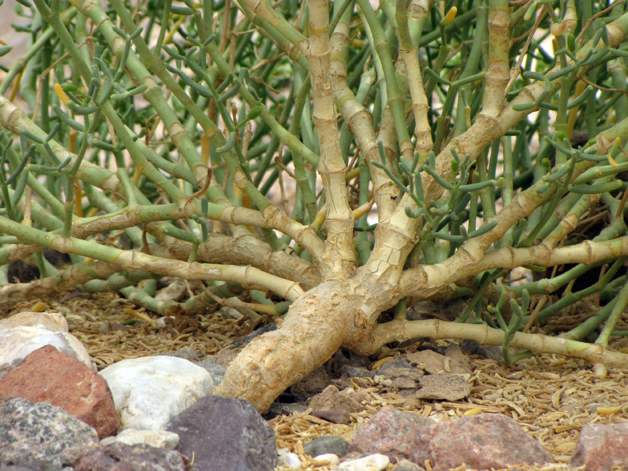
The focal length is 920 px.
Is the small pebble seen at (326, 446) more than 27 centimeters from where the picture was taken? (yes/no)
yes
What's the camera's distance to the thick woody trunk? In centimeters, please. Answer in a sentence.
From the lens, the thick woody trunk is about 60.9 centimeters away.
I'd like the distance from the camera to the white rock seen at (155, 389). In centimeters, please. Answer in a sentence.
The white rock seen at (155, 389) appears at a camera distance of 56.2 centimeters.
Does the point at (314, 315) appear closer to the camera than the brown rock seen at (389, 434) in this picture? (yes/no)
no
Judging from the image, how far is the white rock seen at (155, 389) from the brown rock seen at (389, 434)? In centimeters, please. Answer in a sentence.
The white rock seen at (155, 389) and the brown rock seen at (389, 434) are 14.6 centimeters apart.
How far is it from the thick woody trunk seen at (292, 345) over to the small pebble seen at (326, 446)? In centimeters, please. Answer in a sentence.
The vector from the thick woody trunk seen at (292, 345) to the small pebble seen at (326, 446) has a length of 8.6 centimeters.
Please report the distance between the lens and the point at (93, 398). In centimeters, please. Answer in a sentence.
From the lens, the point at (93, 398) is about 53.0 centimeters away.
